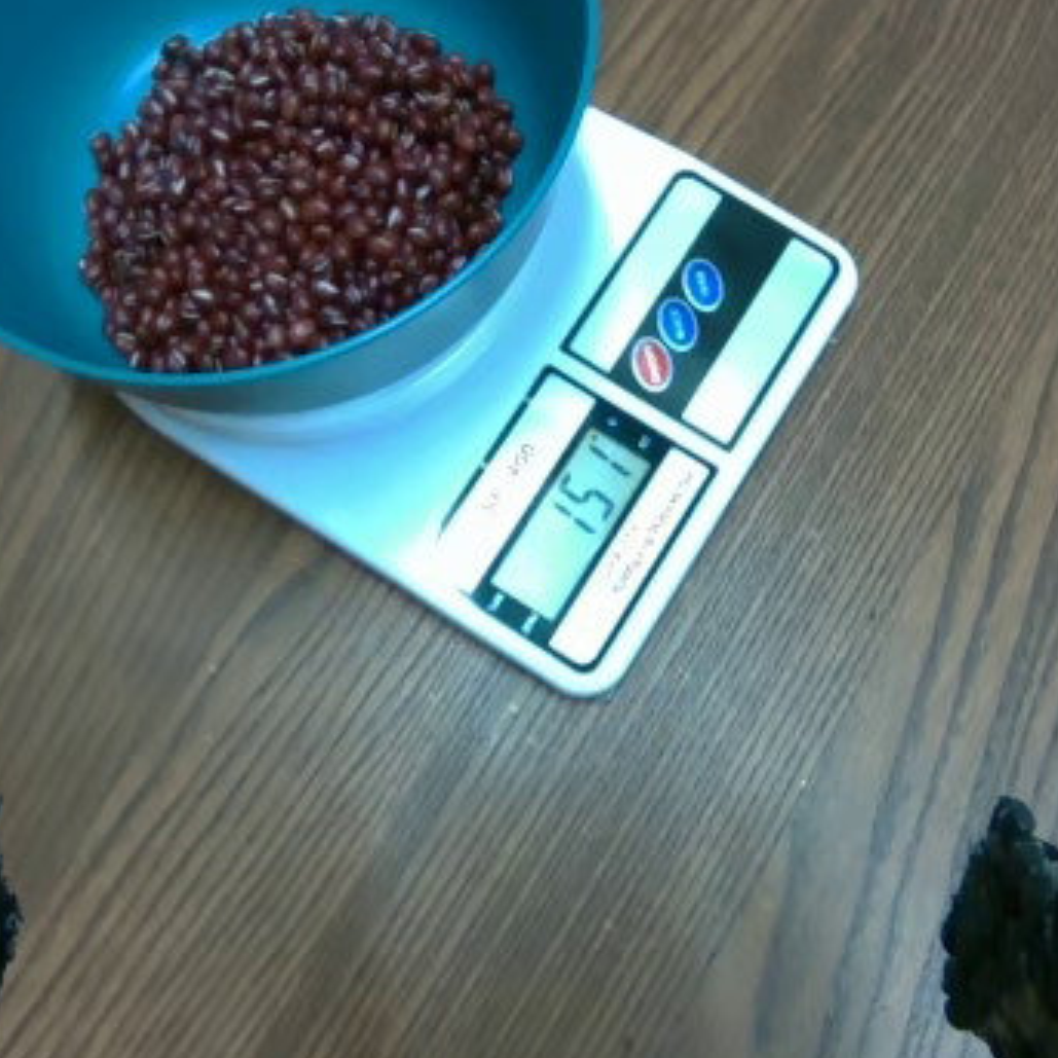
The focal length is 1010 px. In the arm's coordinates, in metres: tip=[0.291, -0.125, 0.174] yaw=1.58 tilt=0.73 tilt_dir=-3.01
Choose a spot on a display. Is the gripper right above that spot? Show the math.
Display: at (569, 525)
Going straight down, the gripper lands at: (564, 832)
Error right in the picture ≈ 0.003 m
Error up in the picture ≈ 0.081 m
Picture right, in the arm's axes = (cos(yaw), sin(yaw)) = (cos(1.58), sin(1.58)) = (-0.009, 1.000)
Picture up, in the arm's axes = (-sin(yaw), cos(yaw)) = (-1.000, -0.009)
Move = error right * picture right + error up * picture up = 0.003 * (-0.009, 1.000) + 0.081 * (-1.000, -0.009) = (-0.081, 0.002) m
Target = tip + move = (0.291, -0.125) + (-0.081, 0.002) = (0.210, -0.123) m
Distance to move = sqrt((-0.081)^2 + 0.002^2) = 0.081 m
Lined up (within 0.02 m)? 0.081 >= 0.02, so no
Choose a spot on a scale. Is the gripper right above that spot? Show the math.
Scale: at (519, 479)
Going straight down, the gripper lands at: (564, 832)
Error right in the picture ≈ -0.011 m
Error up in the picture ≈ 0.093 m
Picture right, in the arm's axes = (cos(yaw), sin(yaw)) = (cos(1.58), sin(1.58)) = (-0.009, 1.000)
Picture up, in the arm's axes = (-sin(yaw), cos(yaw)) = (-1.000, -0.009)
Move = error right * picture right + error up * picture up = -0.011 * (-0.009, 1.000) + 0.093 * (-1.000, -0.009) = (-0.093, -0.012) m
Target = tip + move = (0.291, -0.125) + (-0.093, -0.012) = (0.198, -0.137) m
Distance to move = sqrt((-0.093)^2 + (-0.012)^2) = 0.094 m
Lined up (within 0.02 m)? 0.094 >= 0.02, so no
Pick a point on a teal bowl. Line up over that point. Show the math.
Teal bowl: at (13, 44)
Going straight down, the gripper lands at: (564, 832)
Error right in the picture ≈ -0.140 m
Error up in the picture ≈ 0.197 m
Picture right, in the arm's axes = (cos(yaw), sin(yaw)) = (cos(1.58), sin(1.58)) = (-0.009, 1.000)
Picture up, in the arm's axes = (-sin(yaw), cos(yaw)) = (-1.000, -0.009)
Move = error right * picture right + error up * picture up = -0.140 * (-0.009, 1.000) + 0.197 * (-1.000, -0.009) = (-0.196, -0.142) m
Target = tip + move = (0.291, -0.125) + (-0.196, -0.142) = (0.095, -0.267) m
Distance to move = sqrt((-0.196)^2 + (-0.142)^2) = 0.242 m
Lined up before moving (within 0.02 m)? 0.242 >= 0.02, so no
